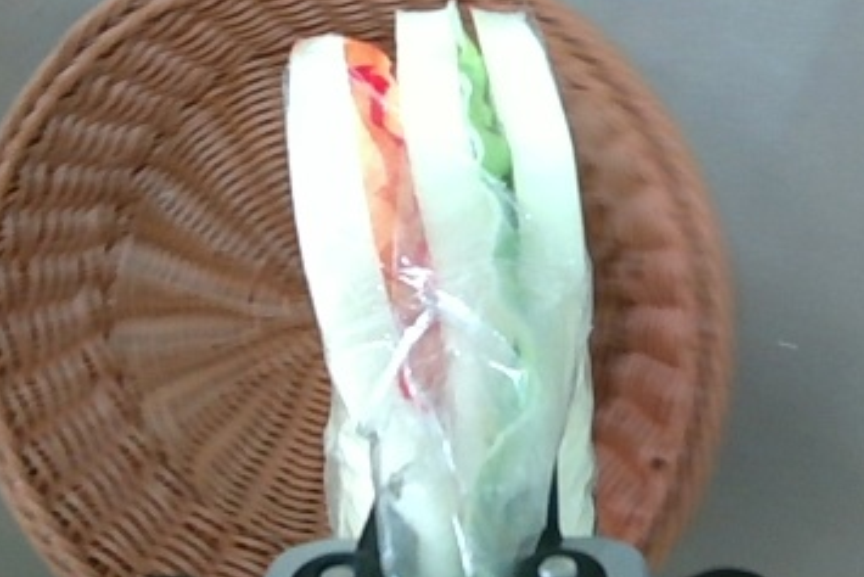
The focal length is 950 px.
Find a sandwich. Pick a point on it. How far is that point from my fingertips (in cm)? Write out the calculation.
Where the fingertips would meet: at (463, 450), depth ≈ 16.3 cm
Sandwich: at (441, 283), depth ≈ 14.1 cm
Forward = object depth - fingertip depth = 14.1 - 16.3 = -2.2 cm
Right of the fingertips ≈ -0.2 cm
Down from the fingertips ≈ -3.2 cm
Total distance = √(forward² + right² + down²) = √((-2.2)² + (-0.2)² + (-3.2)²) = 3.9 cm
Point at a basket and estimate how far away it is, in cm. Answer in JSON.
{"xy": [137, 327], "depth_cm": 40.3}
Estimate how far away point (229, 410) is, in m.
0.40
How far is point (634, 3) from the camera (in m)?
0.39
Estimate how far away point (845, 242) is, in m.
0.39
